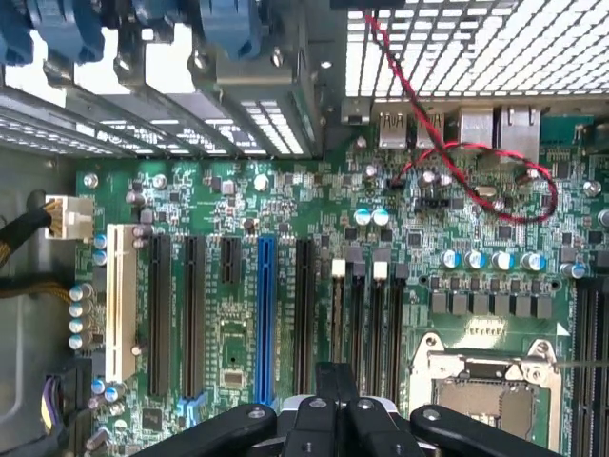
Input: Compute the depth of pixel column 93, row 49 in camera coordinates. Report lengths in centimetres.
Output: About 9.2 centimetres.
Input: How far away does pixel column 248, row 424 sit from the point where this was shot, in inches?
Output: About 3.7 inches.
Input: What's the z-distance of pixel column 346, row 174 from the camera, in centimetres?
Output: About 20.2 centimetres.
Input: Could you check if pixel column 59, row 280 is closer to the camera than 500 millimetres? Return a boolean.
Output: True
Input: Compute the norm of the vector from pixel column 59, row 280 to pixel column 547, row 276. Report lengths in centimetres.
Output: About 26.7 centimetres.
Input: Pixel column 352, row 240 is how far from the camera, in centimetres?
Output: About 20.3 centimetres.
